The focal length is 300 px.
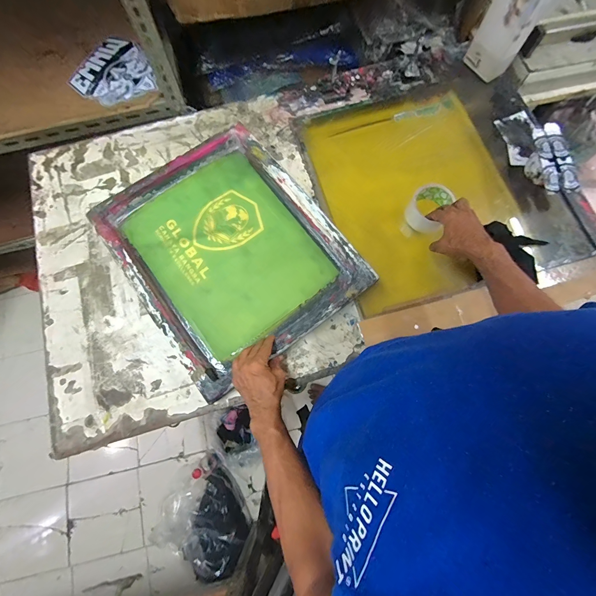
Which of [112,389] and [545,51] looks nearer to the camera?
[112,389]

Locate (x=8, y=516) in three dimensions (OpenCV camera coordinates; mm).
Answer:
(-1167, 879, 1199)

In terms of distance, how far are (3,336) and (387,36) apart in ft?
6.376

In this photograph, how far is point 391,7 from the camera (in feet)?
2.684

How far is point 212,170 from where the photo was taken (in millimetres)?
713

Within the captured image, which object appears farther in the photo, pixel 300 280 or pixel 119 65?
pixel 119 65

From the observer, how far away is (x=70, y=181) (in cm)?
70.2

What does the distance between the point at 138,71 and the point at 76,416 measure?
0.794 meters

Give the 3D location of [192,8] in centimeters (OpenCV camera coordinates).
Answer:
(-23.4, -64.3, 66.2)

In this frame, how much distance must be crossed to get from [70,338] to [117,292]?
0.128m

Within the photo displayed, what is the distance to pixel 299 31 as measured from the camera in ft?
2.847

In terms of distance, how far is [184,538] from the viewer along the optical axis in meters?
1.068

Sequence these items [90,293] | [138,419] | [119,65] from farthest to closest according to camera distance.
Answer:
[119,65], [90,293], [138,419]

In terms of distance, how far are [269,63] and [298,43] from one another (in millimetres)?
101

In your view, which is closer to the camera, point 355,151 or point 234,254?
point 234,254

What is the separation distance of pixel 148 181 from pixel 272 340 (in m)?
0.447

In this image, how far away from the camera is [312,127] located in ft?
2.408

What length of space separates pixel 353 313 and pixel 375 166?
0.390 meters

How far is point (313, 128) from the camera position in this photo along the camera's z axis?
0.734m

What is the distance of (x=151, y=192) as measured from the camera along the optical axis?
2.225ft

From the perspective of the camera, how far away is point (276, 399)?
0.484m

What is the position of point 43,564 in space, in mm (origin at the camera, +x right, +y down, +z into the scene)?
(-973, 1020, 1139)

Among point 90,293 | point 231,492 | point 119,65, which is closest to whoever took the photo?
point 90,293
